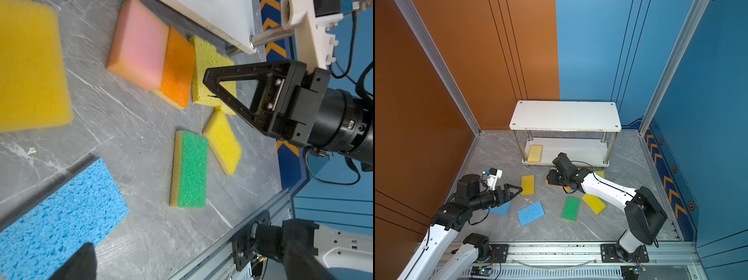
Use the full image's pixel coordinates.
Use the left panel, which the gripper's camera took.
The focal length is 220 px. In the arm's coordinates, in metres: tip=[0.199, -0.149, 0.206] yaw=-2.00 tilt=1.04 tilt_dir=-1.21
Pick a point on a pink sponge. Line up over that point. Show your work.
Pink sponge: pixel (137, 44)
Where the gripper would land: (35, 212)
Error right in the picture ≈ 0.089 m
Error up in the picture ≈ 0.192 m
Picture right, in the arm's axes = (cos(yaw), sin(yaw)) = (cos(-2.00), sin(-2.00)) = (-0.416, -0.909)
Picture up, in the arm's axes = (-sin(yaw), cos(yaw)) = (0.909, -0.416)
Move = error right × picture right + error up × picture up = 0.089 × (-0.416, -0.909) + 0.192 × (0.909, -0.416) = (0.138, -0.161) m
Goal = tip + move = (0.199, -0.149) + (0.138, -0.161) = (0.337, -0.310) m
Length of the move = √(0.138² + (-0.161)²) = 0.212 m
Lined up before the move (within 0.02 m)? 0.212 ≥ 0.02, so no
